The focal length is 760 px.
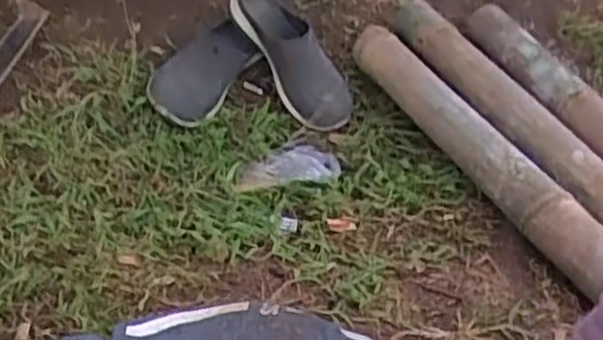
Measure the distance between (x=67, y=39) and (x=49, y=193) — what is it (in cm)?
32.1

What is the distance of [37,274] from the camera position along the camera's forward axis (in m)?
0.816

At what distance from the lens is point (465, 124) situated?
1054 millimetres

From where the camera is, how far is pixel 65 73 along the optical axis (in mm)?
1107

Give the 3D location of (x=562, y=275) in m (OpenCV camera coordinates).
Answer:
(0.314, 0.127, 0.906)

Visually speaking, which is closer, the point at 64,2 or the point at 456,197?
the point at 456,197

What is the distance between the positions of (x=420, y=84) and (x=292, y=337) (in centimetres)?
72.6

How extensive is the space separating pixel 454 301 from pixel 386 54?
16.91 inches

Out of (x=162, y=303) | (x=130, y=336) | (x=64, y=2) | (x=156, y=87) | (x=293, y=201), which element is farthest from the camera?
(x=64, y=2)

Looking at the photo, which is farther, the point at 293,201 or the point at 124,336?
the point at 293,201

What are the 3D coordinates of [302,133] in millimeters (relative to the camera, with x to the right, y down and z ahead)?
(1, -56, 1163)

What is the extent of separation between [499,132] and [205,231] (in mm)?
429

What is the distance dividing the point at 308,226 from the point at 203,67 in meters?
0.289

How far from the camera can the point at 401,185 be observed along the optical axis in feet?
3.410

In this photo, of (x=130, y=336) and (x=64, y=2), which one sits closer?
(x=130, y=336)

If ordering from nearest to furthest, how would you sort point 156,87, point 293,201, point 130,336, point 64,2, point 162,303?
point 130,336, point 162,303, point 293,201, point 156,87, point 64,2

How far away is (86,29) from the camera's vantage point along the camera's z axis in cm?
117.7

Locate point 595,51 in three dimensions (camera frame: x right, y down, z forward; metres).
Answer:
(0.531, -0.213, 1.368)

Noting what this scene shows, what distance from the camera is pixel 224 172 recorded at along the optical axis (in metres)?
1.027

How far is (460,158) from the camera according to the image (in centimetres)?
105.2

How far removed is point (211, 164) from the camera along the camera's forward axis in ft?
3.382

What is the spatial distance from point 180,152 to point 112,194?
0.406 ft

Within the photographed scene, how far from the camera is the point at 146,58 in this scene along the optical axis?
3.838 ft
